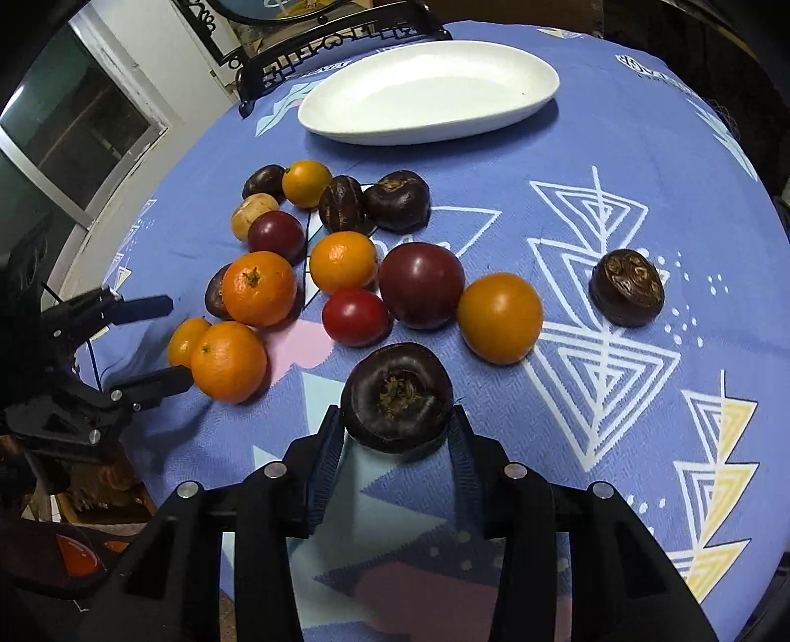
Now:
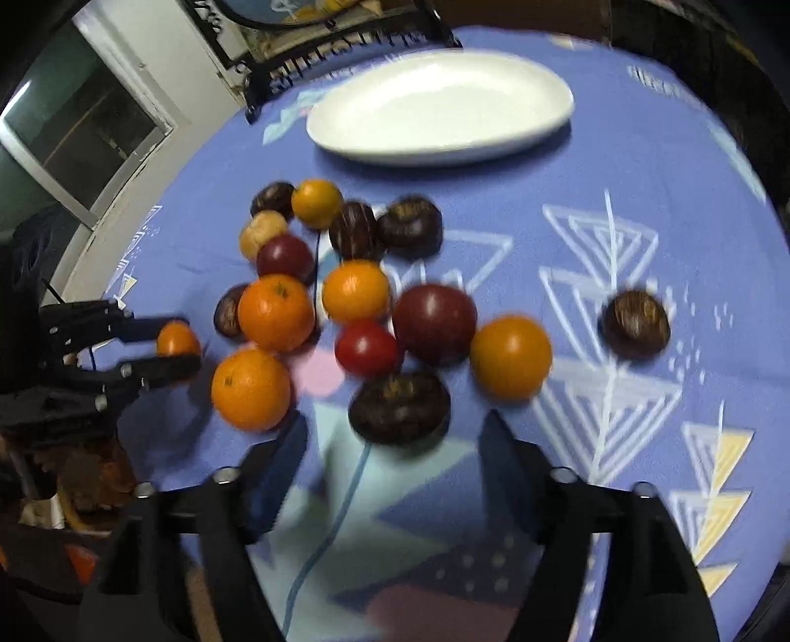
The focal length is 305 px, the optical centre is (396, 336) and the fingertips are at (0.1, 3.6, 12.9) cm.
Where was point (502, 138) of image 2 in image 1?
[490, 115]
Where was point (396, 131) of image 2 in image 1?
[386, 114]
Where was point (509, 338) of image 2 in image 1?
[497, 296]
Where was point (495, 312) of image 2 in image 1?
[483, 274]
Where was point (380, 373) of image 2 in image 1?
[366, 340]
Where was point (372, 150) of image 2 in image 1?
[362, 131]
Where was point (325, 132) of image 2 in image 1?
[316, 117]
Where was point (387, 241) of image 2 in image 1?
[374, 213]
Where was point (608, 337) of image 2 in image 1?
[600, 302]
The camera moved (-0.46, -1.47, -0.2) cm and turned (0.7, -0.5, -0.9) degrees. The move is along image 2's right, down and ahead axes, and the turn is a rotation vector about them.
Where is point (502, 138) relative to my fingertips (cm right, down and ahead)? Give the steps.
In image 1: (490, 115)
Lens distortion: too large to triangulate
Depth by eye: about 15.5 cm
Right of the camera: about 6.7 cm
Down from the camera: about -12.6 cm
From the fingertips = (right, down, depth) - fingertips = (6.7, -12.6, 15.5) - (0.1, 3.6, 12.9) = (6.6, -16.2, 2.6) cm
Would closing now pinch that exact spot? no
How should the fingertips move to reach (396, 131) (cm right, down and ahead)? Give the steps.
In image 1: (386, 114)
Lens distortion: too large to triangulate
Depth by eye: about 23.3 cm
Right of the camera: about 0.0 cm
Down from the camera: about -18.8 cm
From the fingertips = (right, down, depth) - fingertips = (0.0, -18.8, 23.3) - (0.1, 3.6, 12.9) = (-0.1, -22.4, 10.4) cm
Would closing now pinch that exact spot? no
